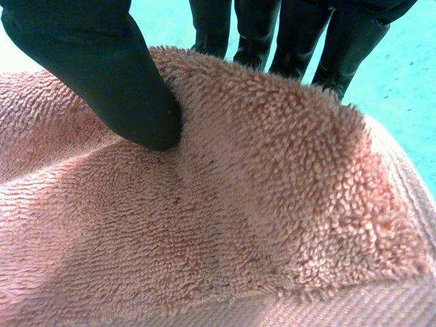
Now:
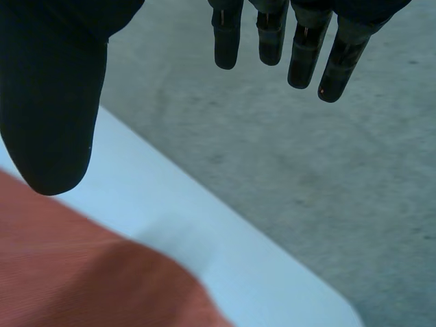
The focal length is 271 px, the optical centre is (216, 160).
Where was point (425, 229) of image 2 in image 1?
out of view
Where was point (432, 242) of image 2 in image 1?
out of view
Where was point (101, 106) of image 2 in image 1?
hidden
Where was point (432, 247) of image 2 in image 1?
out of view
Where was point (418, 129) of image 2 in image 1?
out of view
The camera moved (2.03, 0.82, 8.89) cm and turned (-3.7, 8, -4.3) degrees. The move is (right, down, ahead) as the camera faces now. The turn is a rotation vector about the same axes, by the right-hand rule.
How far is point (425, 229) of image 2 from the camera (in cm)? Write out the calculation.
Same point in image 1: out of view, so can't triangulate
Depth: about 52.6 cm
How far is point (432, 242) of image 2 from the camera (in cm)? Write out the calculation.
Same point in image 1: out of view, so can't triangulate
Depth: about 52.7 cm
